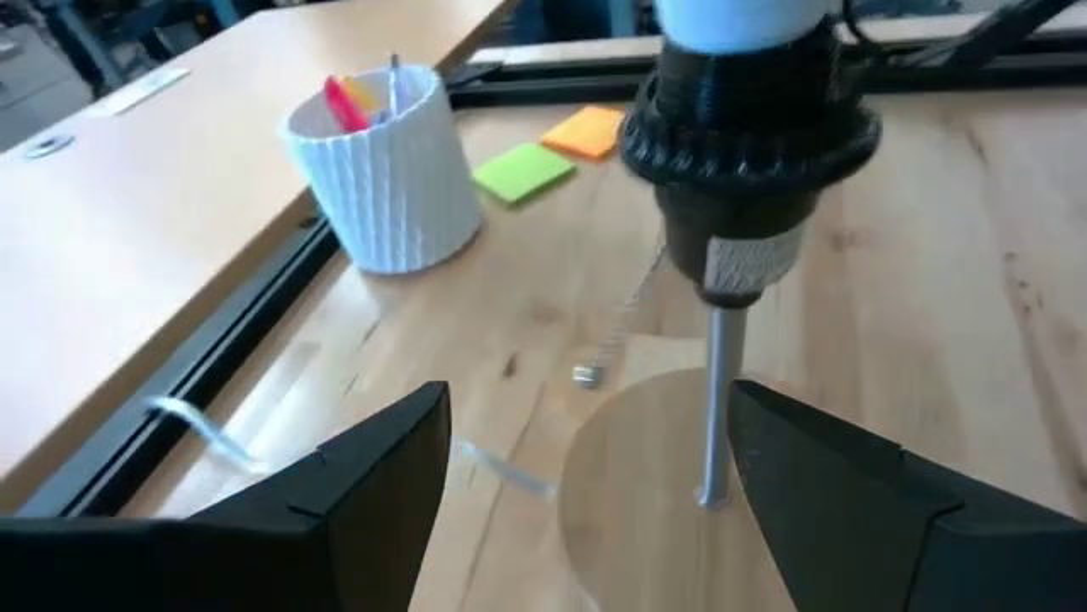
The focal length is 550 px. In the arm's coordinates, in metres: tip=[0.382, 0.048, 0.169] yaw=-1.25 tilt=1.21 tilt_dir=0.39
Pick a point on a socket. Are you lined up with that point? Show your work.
Socket: pixel (748, 155)
Spot straight below the gripper: below the picture
Offset right in the picture ≈ 0.035 m
Offset up in the picture ≈ 0.029 m
Picture right, in the arm's axes = (cos(yaw), sin(yaw)) = (cos(-1.25), sin(-1.25)) = (0.315, -0.949)
Picture up, in the arm's axes = (-sin(yaw), cos(yaw)) = (0.949, 0.315)
Move = offset right · picture right + offset up · picture up = 0.035 · (0.315, -0.949) + 0.029 · (0.949, 0.315) = (0.039, -0.024) m
Target = tip + move = (0.382, 0.048) + (0.039, -0.024) = (0.421, 0.024) m
Distance to move = √(0.039² + (-0.024)²) = 0.046 m
Lined up (within 0.02 m)? 0.046 ≥ 0.02, so no
